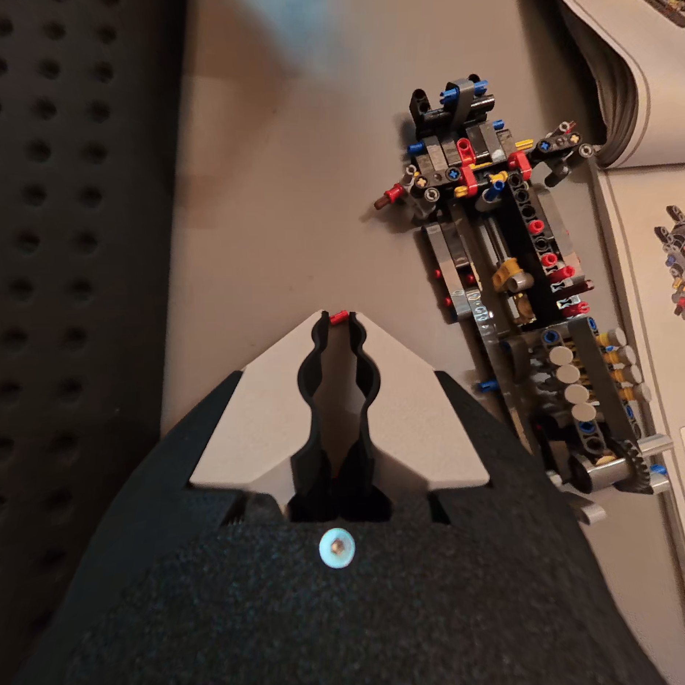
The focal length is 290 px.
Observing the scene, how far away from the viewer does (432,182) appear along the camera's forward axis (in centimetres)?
14.4

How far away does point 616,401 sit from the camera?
0.13 m

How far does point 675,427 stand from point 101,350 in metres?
0.28

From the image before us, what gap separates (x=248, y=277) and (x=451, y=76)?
6.92 inches

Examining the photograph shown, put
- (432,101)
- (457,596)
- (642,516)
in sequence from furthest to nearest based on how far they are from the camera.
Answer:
(432,101) > (642,516) > (457,596)

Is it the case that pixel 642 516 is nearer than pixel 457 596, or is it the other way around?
pixel 457 596

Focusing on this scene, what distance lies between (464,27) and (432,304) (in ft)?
0.60

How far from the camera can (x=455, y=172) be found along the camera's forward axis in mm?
145

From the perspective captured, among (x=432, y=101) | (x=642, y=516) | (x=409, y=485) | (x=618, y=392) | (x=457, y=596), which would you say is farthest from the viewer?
(x=432, y=101)

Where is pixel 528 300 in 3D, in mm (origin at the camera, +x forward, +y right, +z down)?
(149, 94, -21)

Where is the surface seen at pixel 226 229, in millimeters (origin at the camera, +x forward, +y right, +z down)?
(158, -62, -60)

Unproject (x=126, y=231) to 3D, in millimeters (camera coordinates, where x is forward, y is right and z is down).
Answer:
(135, -99, -50)

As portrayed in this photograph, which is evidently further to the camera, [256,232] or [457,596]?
[256,232]

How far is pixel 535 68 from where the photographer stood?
0.19 meters

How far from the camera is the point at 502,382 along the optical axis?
0.486 feet

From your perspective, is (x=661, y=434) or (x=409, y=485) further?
(x=661, y=434)

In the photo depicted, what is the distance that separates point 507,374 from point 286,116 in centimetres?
18.8

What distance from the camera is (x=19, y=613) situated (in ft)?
0.36

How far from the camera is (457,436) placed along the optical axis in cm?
7.3

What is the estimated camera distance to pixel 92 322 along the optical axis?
0.414 ft

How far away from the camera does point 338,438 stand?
14.6cm

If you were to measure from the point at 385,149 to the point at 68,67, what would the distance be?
16.0cm
